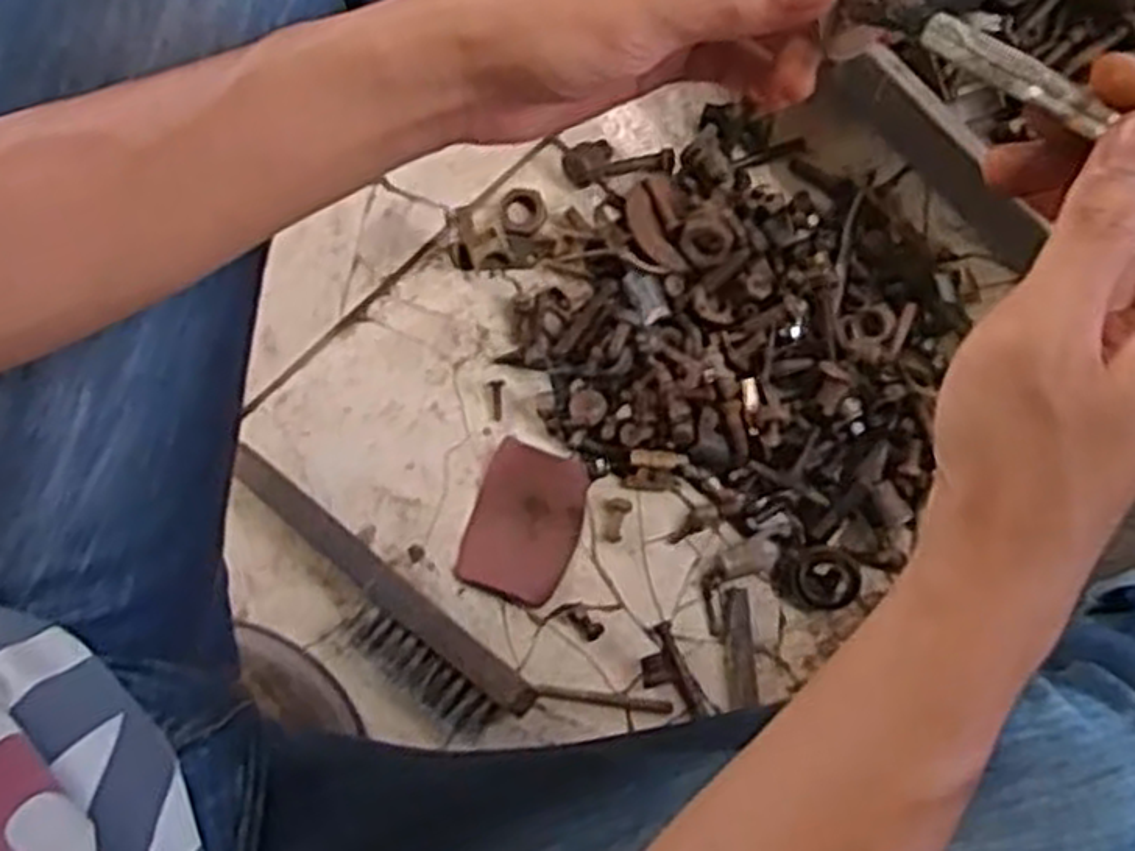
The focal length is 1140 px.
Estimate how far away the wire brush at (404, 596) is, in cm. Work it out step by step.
Opposite edges: (236, 459), (528, 708)
Physical size across the line of sight ~ 25.0 cm
Size in pixels = sqrt((528 - 236)**2 + (708 - 459)**2) = 384 px
Depth = focal length * physical size / size in pixels = 1140 * 25.0 / 384 = 74.2 cm
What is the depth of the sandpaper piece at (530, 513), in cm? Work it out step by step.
Opposite edges: (553, 453), (502, 598)
Physical size across the line of sight ~ 10.3 cm
Size in pixels = sqrt((553 - 502)**2 + (598 - 453)**2) = 154 px
Depth = focal length * physical size / size in pixels = 1140 * 10.3 / 154 = 76.2 cm
